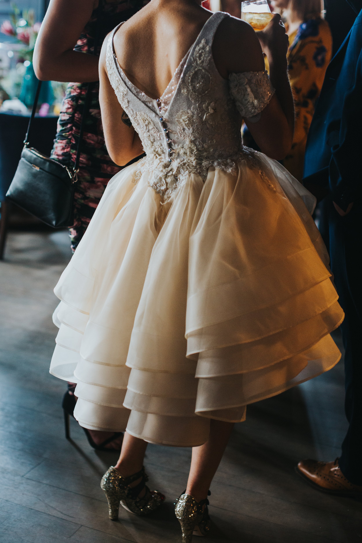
**How far is it from the gold glitter shoe at pixel 129,493 over to the floral print dress at pixel 306,82 in metres? Use a full sentence.**
The floral print dress at pixel 306,82 lies at a distance from the gold glitter shoe at pixel 129,493 of about 1.67 meters.

**distance the wedding dress at pixel 193,269 and the lace cap sleeve at pixel 251,92
I need it in metres. Use a full sentence.**
The estimated distance from the lace cap sleeve at pixel 251,92 to the wedding dress at pixel 193,269 is 0.45 meters.

**Does the camera see the lace cap sleeve at pixel 251,92 from a shorter distance than the gold glitter shoe at pixel 129,493? Return a boolean.**
True

